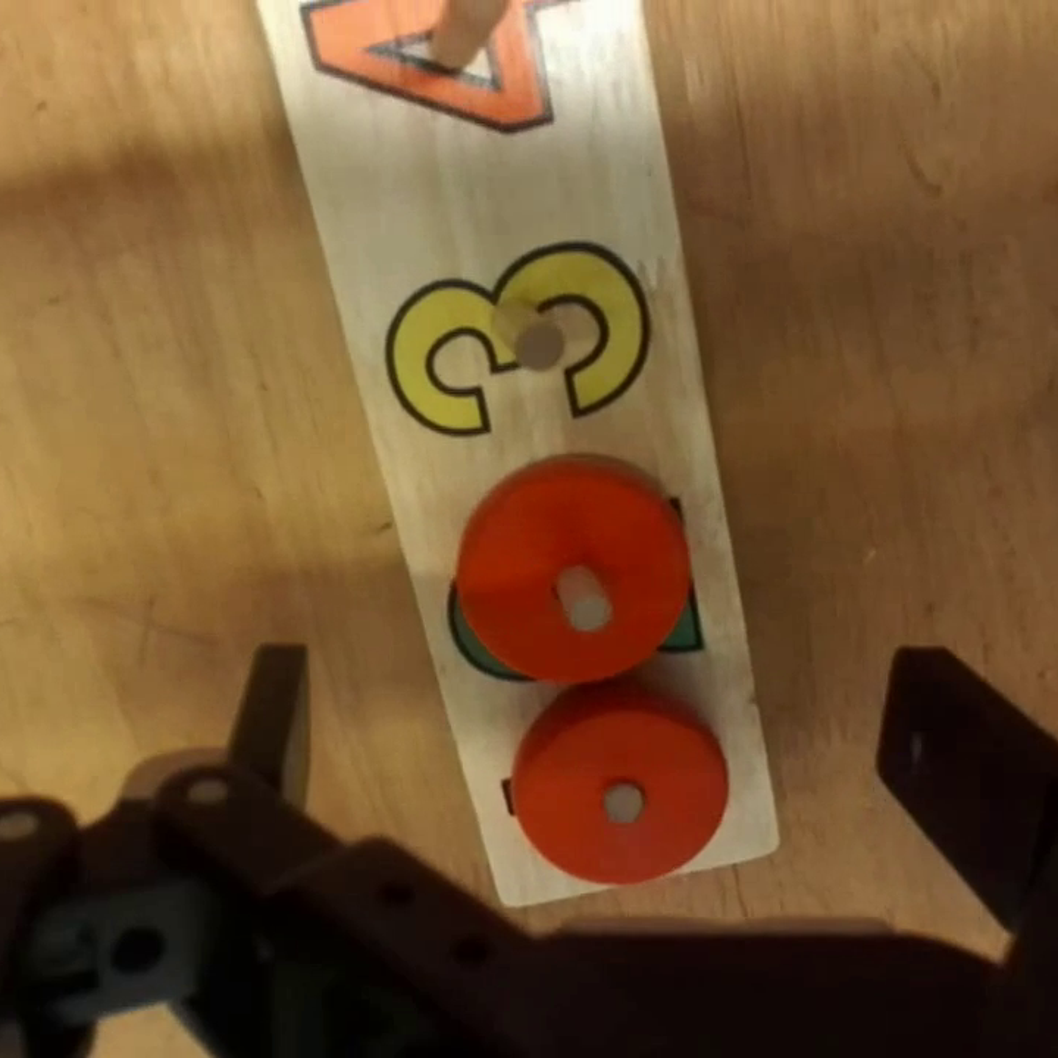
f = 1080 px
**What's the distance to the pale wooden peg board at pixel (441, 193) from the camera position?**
The distance between the lens and the pale wooden peg board at pixel (441, 193) is 17.1 cm.

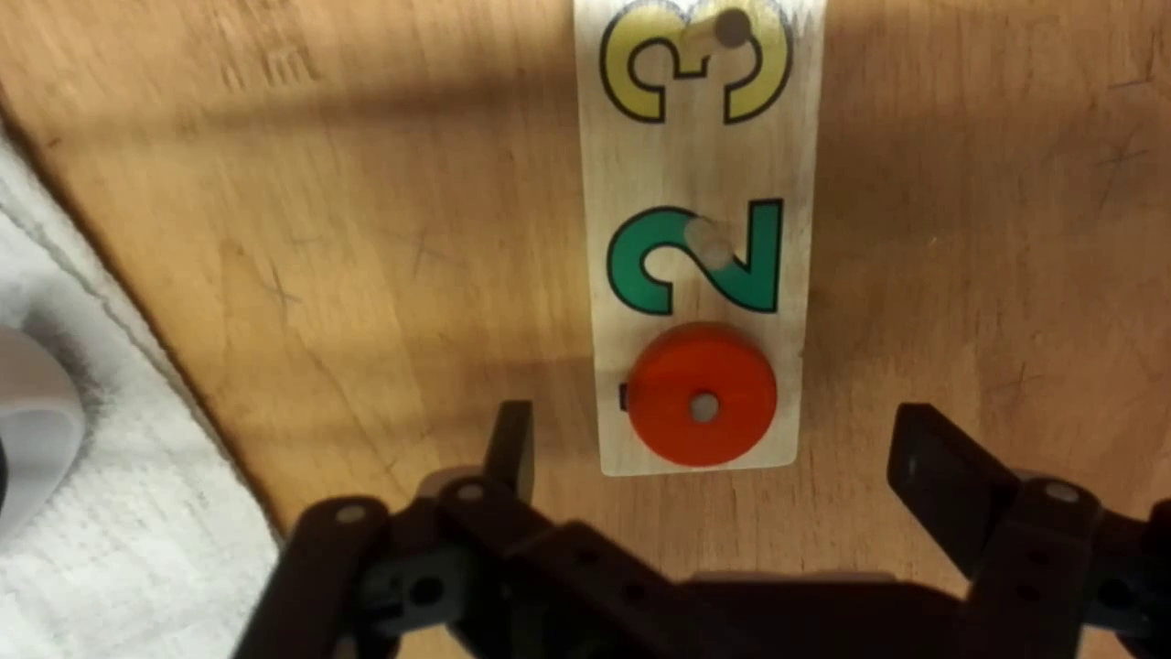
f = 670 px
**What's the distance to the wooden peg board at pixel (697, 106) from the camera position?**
The distance between the lens and the wooden peg board at pixel (697, 106) is 15.8 cm.

